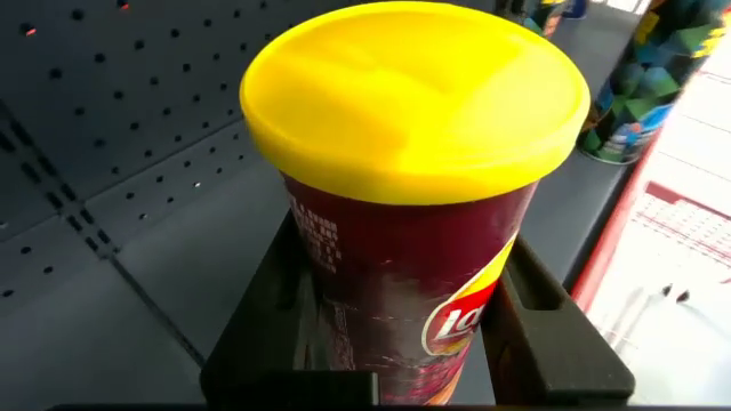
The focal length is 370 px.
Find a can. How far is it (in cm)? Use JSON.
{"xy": [402, 146], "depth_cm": 5.7}
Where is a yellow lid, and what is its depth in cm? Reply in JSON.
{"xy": [415, 103], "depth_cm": 6.4}
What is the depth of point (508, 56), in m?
0.074
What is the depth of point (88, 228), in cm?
28.0
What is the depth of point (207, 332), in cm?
26.3
